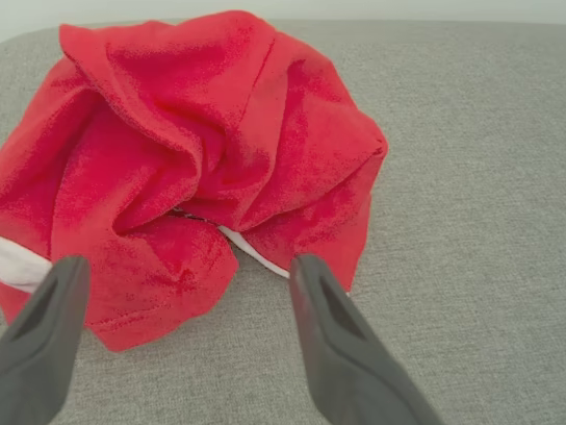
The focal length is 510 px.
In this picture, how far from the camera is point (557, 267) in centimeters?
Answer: 23.9 cm.
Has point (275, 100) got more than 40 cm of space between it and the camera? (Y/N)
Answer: N.
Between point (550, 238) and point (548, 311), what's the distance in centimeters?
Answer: 4.0 cm.
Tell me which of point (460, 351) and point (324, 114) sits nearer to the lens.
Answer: Point (324, 114).
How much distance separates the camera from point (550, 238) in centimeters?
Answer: 24.9 cm.
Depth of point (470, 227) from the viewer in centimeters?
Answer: 24.4 cm.
